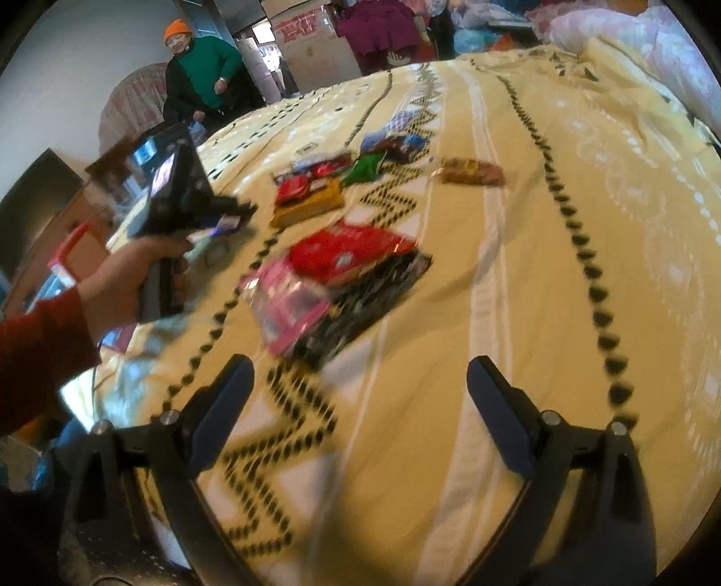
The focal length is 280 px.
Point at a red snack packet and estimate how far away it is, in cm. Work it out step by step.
Location: (344, 251)
Edges: (299, 274), (386, 230)
Apparent size = √((386 − 299)² + (274 − 230)²) = 97 px
Physical size ≈ 8.2 cm
Distance from the camera = focal length × physical size ÷ apparent size = 280 × 8.2 ÷ 97 = 23.7 cm
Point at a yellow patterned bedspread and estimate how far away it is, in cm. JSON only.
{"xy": [581, 273], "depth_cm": 15.3}
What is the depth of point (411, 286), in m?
0.201
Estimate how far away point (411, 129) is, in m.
0.411
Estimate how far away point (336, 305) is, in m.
0.199
